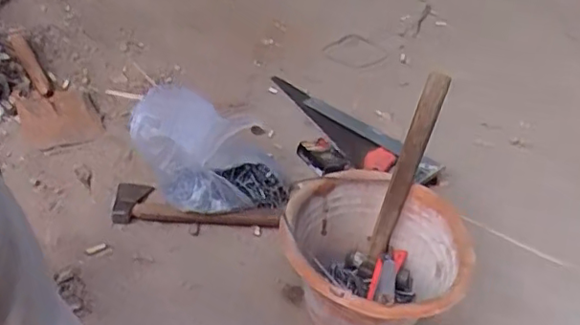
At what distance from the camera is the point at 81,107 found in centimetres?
119.8

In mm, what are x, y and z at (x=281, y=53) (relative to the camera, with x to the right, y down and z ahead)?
(-20, -266, 1454)

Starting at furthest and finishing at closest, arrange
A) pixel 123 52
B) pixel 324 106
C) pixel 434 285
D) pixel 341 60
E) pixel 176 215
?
pixel 341 60 > pixel 123 52 > pixel 324 106 > pixel 176 215 > pixel 434 285

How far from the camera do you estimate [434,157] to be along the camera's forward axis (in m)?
1.146

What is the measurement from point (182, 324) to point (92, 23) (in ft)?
2.937

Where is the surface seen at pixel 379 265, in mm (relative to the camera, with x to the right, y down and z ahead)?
(135, 155, 906)

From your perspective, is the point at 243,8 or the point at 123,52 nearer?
the point at 123,52

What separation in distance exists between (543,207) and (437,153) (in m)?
0.213

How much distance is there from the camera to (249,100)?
4.324 feet

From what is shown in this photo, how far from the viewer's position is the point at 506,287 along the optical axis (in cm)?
96.7

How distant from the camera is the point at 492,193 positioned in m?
1.093

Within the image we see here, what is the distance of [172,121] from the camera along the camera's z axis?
3.285 feet

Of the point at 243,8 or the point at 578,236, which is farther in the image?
the point at 243,8

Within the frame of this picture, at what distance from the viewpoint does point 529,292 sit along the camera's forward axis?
3.148 feet

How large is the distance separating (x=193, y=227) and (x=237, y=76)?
19.73 inches

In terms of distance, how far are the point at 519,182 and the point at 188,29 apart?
2.983 ft

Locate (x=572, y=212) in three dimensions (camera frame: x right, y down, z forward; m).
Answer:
(0.504, 0.090, 1.069)

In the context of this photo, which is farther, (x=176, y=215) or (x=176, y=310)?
(x=176, y=215)

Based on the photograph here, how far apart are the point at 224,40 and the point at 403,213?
32.63 inches

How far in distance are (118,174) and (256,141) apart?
26.9 centimetres

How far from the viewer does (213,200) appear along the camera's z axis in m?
0.971

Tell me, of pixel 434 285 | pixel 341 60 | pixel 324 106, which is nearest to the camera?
pixel 434 285

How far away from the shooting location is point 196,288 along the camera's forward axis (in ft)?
2.952
